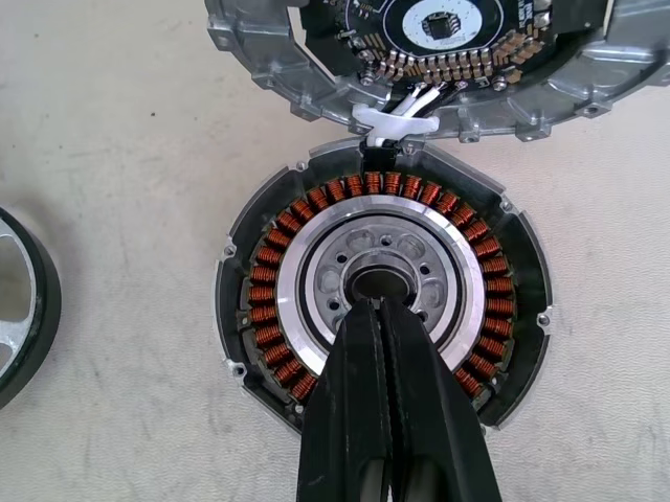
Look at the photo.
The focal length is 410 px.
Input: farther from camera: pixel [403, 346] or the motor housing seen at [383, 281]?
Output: the motor housing seen at [383, 281]
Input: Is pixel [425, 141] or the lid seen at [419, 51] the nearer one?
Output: the lid seen at [419, 51]
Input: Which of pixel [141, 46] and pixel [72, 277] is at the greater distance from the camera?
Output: pixel [141, 46]
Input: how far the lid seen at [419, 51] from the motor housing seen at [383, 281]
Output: 0.059 m
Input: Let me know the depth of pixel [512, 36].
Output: 0.079 m
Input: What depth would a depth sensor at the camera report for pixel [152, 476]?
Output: 0.124 m
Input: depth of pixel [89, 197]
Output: 0.155 m
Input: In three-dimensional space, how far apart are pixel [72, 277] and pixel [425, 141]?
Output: 0.128 m
